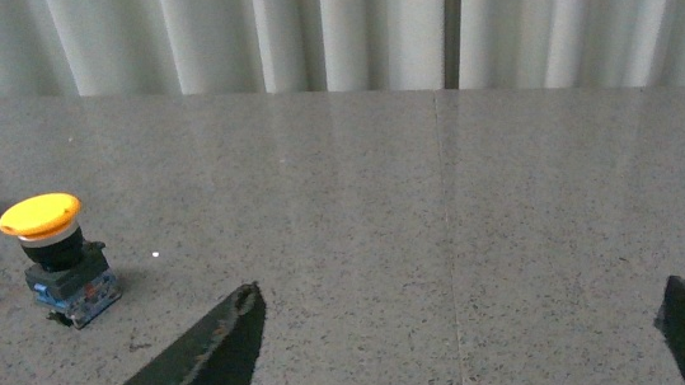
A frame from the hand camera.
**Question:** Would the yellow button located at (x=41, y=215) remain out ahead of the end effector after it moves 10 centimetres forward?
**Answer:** yes

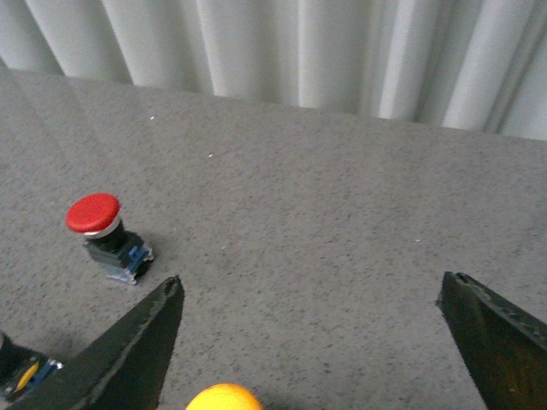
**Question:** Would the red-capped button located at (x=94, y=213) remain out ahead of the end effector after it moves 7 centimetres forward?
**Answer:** yes

